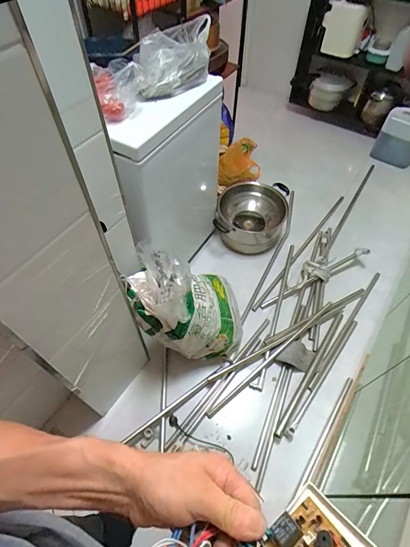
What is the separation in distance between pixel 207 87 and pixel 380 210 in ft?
4.46

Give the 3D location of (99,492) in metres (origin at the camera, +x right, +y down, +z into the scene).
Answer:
(-0.097, 0.202, 0.301)

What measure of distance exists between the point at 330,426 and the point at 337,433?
32mm

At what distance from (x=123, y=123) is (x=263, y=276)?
101.7cm

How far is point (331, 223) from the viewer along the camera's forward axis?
1.93 meters

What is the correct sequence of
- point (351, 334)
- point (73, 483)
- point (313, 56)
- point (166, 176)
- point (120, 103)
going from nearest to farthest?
point (73, 483), point (120, 103), point (351, 334), point (166, 176), point (313, 56)

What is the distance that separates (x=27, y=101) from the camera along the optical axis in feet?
1.03

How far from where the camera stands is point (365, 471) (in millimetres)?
1203

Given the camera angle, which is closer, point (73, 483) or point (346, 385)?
point (73, 483)

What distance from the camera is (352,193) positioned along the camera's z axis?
2062mm

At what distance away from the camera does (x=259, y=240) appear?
5.623 ft

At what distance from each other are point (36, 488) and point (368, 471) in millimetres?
1289

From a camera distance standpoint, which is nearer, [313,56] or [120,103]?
[120,103]

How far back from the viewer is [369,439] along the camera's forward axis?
1.26 metres

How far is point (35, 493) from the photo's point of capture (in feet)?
0.99

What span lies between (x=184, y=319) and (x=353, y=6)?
2.15 metres

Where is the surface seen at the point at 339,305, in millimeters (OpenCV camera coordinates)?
(650, 157, 1578)

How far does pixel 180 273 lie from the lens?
42.86 inches

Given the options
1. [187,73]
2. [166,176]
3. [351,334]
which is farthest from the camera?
[166,176]

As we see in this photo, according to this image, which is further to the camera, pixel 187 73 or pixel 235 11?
pixel 235 11

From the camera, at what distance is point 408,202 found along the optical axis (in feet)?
6.37

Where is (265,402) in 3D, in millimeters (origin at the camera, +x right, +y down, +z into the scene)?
(249, 527, 1334)

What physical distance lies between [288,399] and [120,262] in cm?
86.3
